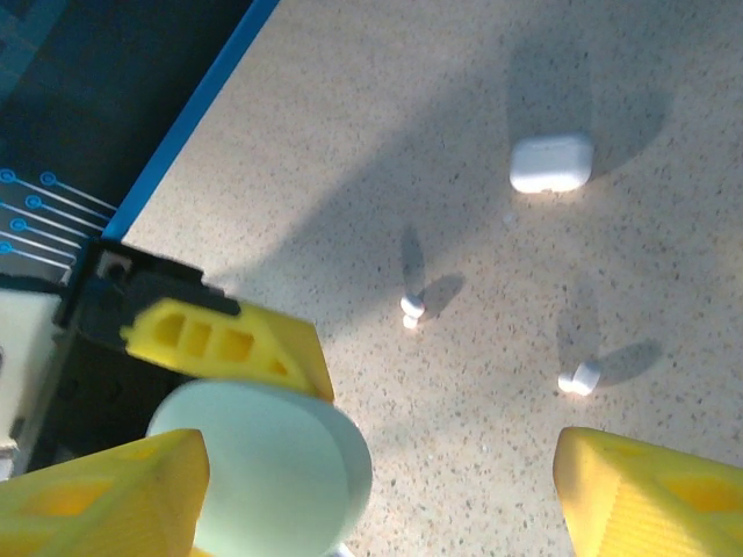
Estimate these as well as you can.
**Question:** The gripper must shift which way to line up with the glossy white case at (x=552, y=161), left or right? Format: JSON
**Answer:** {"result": "right"}

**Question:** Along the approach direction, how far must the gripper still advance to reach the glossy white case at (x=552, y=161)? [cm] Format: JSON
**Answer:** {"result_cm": 27.3}

